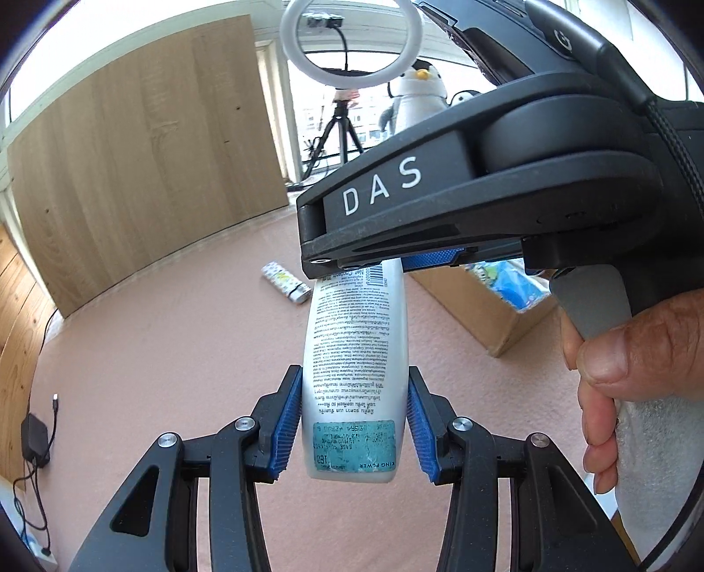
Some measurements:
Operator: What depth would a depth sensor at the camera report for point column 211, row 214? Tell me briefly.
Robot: The depth is 41.5 centimetres.
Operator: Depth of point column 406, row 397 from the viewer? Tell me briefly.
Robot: That's 9.7 centimetres.
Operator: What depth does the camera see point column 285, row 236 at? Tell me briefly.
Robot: It's about 39.5 centimetres away.
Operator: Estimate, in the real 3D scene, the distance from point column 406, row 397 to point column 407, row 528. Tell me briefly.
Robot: About 12.6 centimetres.
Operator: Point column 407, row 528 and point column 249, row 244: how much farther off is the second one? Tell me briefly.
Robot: Estimated 25.6 centimetres.
